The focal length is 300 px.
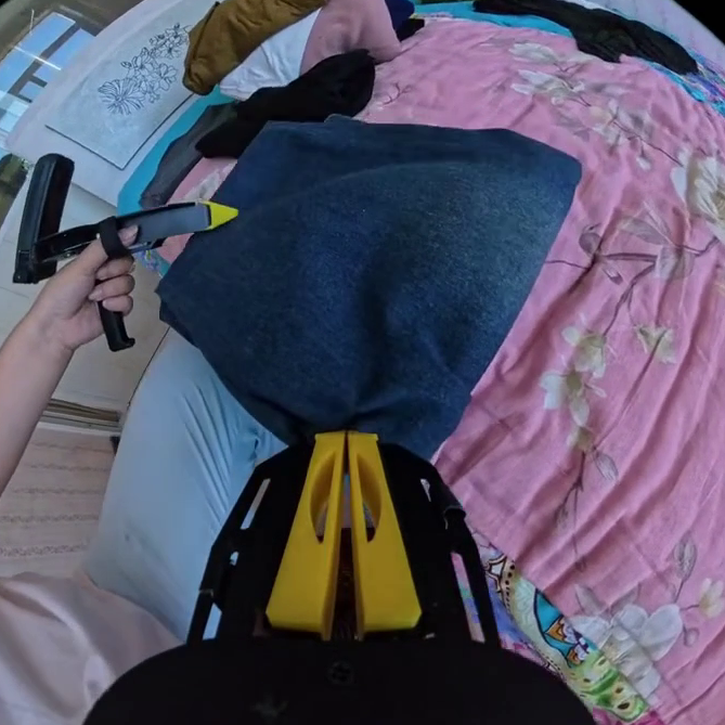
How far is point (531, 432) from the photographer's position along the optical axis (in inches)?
6.96

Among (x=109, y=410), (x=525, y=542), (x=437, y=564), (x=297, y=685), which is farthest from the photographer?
(x=109, y=410)

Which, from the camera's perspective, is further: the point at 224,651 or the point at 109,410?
the point at 109,410

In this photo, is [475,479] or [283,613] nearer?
[283,613]

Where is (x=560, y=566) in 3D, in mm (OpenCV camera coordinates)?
(135, 123, 144)

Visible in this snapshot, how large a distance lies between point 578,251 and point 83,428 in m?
1.827

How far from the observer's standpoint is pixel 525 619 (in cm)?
15.1

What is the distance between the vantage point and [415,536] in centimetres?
6.9

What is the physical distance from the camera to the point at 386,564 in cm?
6.1

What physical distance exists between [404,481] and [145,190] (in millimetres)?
957

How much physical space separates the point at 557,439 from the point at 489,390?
56mm

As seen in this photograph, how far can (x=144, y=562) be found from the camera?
0.657 ft

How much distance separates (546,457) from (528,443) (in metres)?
0.015

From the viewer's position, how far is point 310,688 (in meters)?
0.029

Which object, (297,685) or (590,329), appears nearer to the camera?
(297,685)

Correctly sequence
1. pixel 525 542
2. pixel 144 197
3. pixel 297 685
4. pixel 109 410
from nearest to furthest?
pixel 297 685 < pixel 525 542 < pixel 144 197 < pixel 109 410

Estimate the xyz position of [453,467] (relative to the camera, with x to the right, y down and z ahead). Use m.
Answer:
(0.063, 0.069, 0.193)

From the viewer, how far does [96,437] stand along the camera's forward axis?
1.163 m

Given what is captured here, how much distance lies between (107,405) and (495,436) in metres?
1.787

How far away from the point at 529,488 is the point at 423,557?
144 millimetres

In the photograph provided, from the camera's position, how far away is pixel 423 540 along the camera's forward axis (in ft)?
0.221

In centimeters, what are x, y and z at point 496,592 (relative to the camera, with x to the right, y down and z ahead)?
(10.8, 16.7, 17.3)

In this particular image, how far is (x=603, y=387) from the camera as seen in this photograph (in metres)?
0.166
